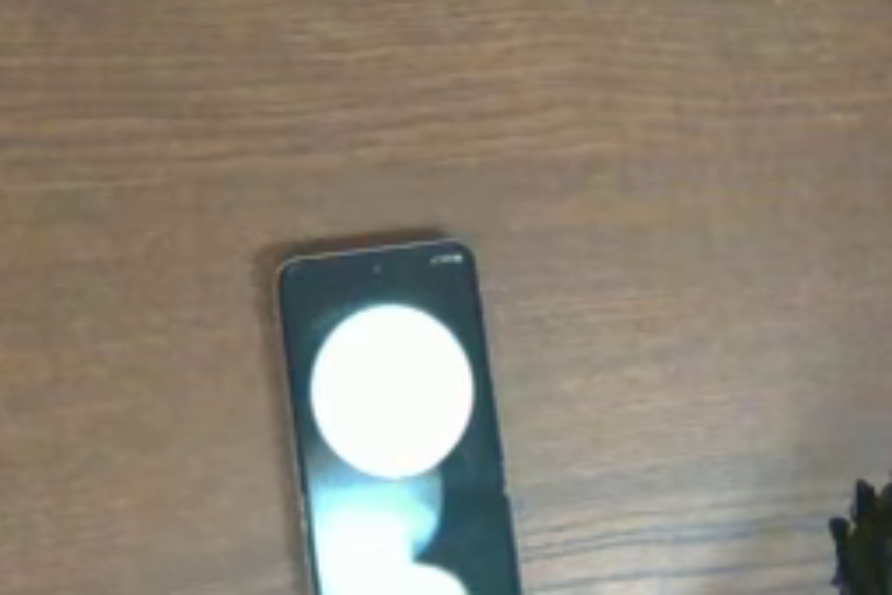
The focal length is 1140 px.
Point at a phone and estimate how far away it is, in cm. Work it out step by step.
Position in the image: (390, 379)
Edges: (305, 513), (507, 490)
Size in pixels = √((507 − 305)² + (513 − 490)²) = 203 px
Actual size ≈ 7.0 cm
Depth = focal length × actual size ÷ size in pixels = 1140 × 7.0 ÷ 203 = 39.3 cm
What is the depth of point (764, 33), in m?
0.452
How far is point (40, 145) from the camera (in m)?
0.380
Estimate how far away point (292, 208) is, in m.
0.395
